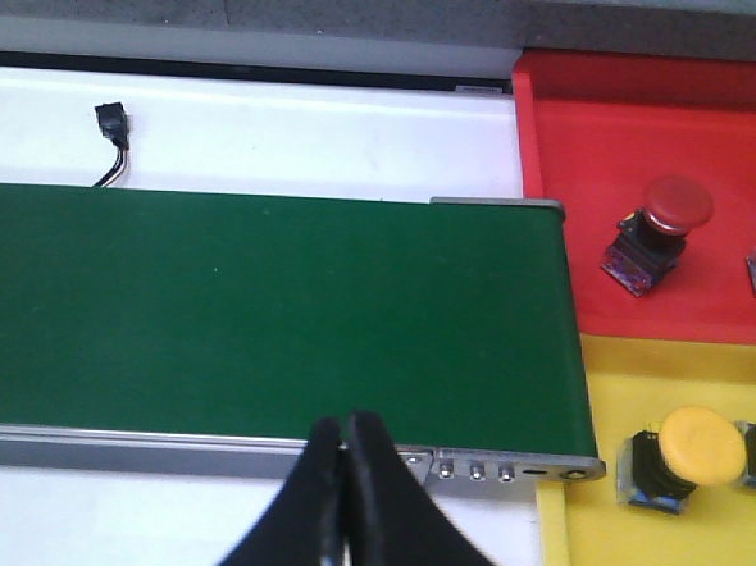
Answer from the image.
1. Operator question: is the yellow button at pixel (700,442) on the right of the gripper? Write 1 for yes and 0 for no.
1
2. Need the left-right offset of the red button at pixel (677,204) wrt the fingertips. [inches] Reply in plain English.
The left-right offset of the red button at pixel (677,204) with respect to the end effector is 7.3 in to the right.
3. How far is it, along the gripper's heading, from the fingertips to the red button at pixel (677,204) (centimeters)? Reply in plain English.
Depth-wise, along the approach, the red button at pixel (677,204) lies in front of the fingers by 26.0 cm.
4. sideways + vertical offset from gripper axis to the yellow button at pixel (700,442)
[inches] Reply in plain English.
The in-plane displacement from the gripper axis to the yellow button at pixel (700,442) amounts to 6.2 in to the right and 3.7 in down.
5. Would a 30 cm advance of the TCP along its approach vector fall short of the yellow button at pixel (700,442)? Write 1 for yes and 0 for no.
0
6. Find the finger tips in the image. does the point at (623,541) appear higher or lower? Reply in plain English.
The point at (623,541) is lower in the image.
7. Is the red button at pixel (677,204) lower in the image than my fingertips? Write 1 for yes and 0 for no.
0.
